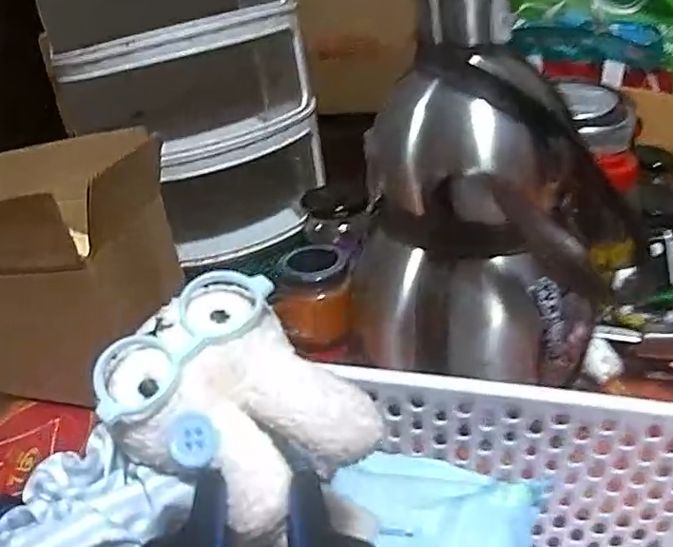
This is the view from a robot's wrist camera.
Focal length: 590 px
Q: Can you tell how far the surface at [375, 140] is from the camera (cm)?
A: The depth is 35.1 cm.
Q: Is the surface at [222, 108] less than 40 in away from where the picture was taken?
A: yes
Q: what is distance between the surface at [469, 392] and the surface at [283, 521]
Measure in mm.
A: Around 160 mm.
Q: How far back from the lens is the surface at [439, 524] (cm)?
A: About 18.6 cm.
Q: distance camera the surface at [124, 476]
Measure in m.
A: Looks like 0.137 m.
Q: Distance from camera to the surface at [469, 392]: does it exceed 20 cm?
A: yes
